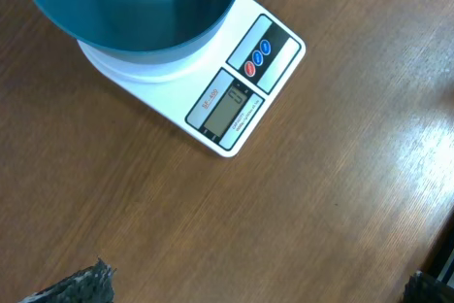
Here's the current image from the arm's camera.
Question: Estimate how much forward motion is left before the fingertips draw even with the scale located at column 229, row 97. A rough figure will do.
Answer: 254 mm

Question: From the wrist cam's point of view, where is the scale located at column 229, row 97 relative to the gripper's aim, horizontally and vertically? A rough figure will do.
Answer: Left: 35 mm and up: 1 mm

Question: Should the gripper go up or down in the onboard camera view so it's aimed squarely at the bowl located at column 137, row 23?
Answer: Up

